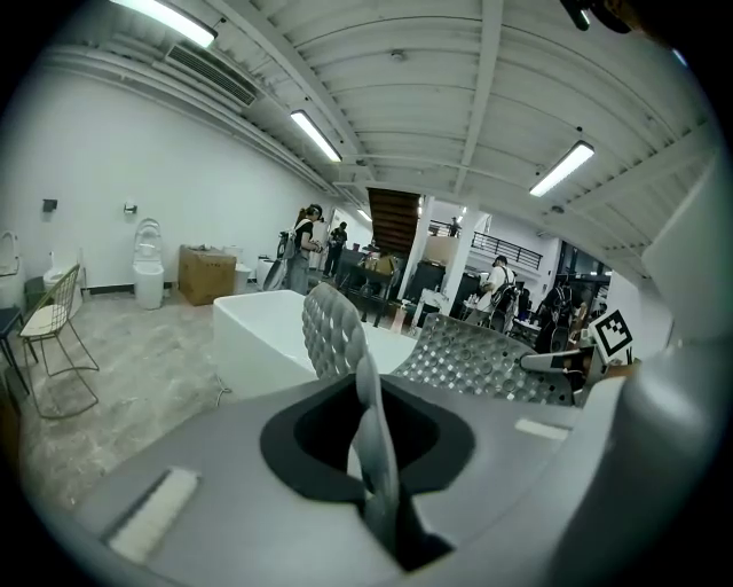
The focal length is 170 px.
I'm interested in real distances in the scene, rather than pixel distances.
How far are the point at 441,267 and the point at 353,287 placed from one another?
1883 mm

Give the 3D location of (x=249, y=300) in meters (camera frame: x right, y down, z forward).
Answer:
(-0.754, 0.067, 1.051)

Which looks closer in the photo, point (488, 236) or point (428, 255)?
point (428, 255)

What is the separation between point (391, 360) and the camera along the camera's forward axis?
85.2cm

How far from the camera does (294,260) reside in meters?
2.117

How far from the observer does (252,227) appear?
9.456 ft

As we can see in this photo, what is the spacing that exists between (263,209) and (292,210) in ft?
2.651

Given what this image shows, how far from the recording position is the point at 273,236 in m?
3.414

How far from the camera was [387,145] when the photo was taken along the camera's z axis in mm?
2294

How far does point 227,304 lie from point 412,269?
3.400 m

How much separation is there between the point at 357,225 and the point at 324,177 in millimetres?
2831

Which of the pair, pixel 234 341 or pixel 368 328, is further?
pixel 368 328

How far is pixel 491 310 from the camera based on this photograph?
7.014 ft

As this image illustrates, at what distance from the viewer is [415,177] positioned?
3.063m

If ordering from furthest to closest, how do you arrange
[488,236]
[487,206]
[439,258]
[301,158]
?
[488,236], [439,258], [301,158], [487,206]

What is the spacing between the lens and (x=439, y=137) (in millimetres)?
1774

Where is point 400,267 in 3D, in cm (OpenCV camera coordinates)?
(96.1, -57.2, 415.9)

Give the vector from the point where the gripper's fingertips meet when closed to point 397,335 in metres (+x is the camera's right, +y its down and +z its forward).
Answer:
(0.251, 0.258, 1.070)

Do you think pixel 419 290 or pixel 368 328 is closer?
pixel 368 328

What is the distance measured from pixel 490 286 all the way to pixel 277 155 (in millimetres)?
4293

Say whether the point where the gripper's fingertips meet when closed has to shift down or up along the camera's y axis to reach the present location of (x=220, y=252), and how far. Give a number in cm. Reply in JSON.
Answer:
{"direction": "up", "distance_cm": 61.0}

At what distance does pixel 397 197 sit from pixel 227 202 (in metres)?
3.597

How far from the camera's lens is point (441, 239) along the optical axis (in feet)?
14.835

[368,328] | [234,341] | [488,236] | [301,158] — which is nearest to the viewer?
[234,341]

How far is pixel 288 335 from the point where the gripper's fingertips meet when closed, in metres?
0.813

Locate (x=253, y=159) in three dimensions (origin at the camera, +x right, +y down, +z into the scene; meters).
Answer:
(-1.905, -2.333, 2.347)

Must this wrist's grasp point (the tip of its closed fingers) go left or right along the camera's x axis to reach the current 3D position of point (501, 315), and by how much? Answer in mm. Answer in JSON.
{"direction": "right", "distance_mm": 1998}
